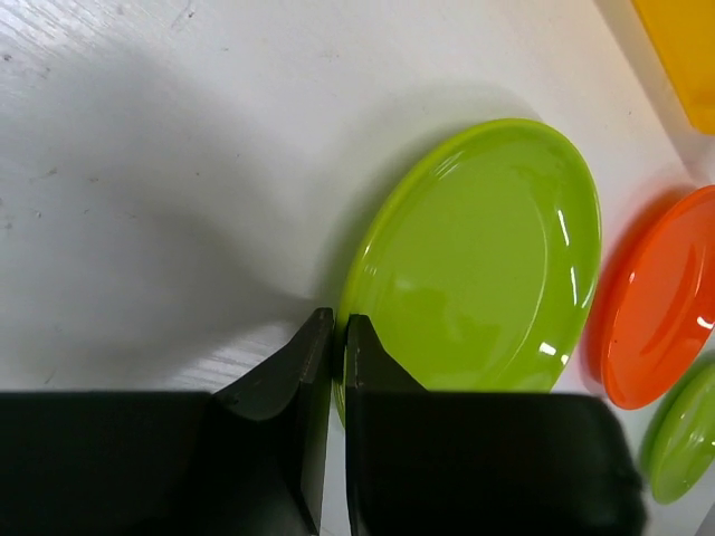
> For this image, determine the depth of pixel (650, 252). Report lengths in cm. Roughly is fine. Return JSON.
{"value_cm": 26}
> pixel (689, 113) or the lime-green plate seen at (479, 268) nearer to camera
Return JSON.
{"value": "lime-green plate seen at (479, 268)"}
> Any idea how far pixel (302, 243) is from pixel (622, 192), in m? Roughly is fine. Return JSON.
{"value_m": 0.18}
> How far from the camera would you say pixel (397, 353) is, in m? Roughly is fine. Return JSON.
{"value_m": 0.17}
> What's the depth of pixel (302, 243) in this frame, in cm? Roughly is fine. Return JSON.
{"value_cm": 14}
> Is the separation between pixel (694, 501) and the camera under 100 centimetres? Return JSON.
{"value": true}
